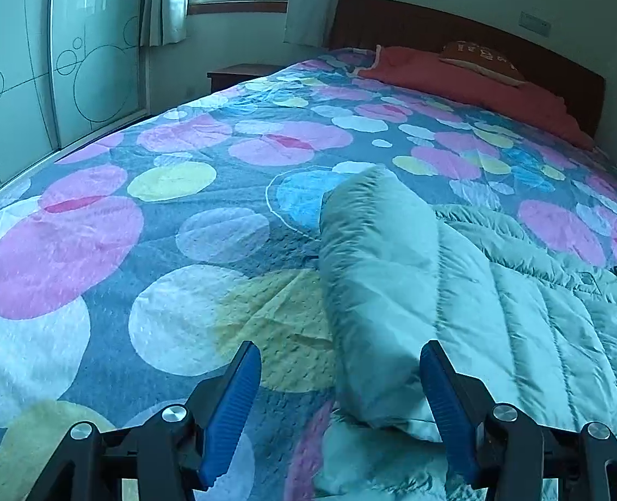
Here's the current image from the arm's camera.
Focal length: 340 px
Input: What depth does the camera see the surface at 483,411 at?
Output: approx. 0.069 m
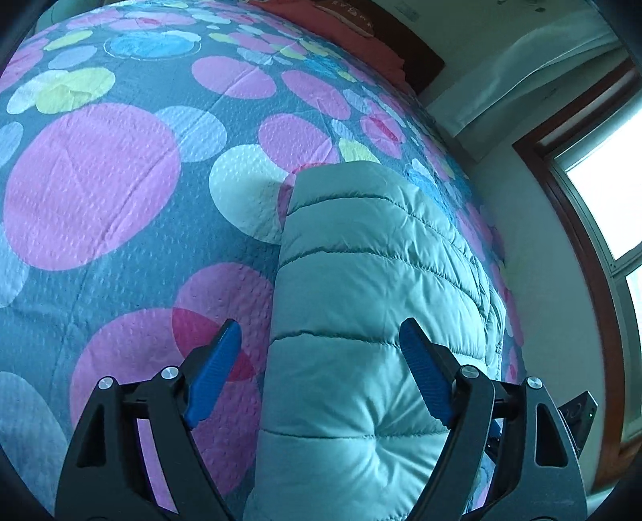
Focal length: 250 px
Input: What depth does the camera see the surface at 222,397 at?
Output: approx. 0.125 m
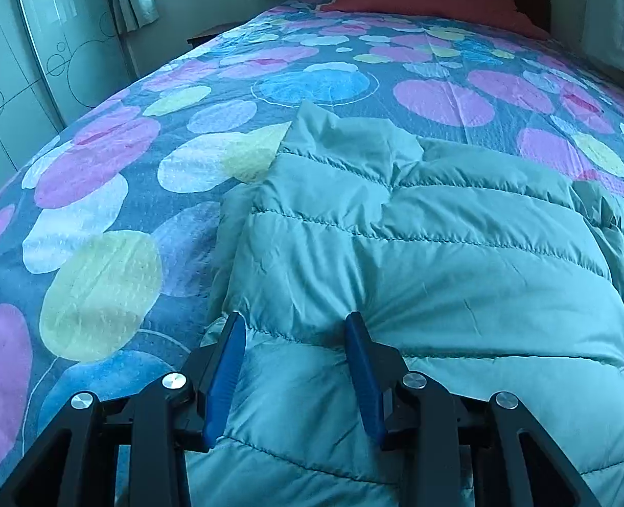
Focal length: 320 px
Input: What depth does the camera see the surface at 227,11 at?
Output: approx. 1.469 m
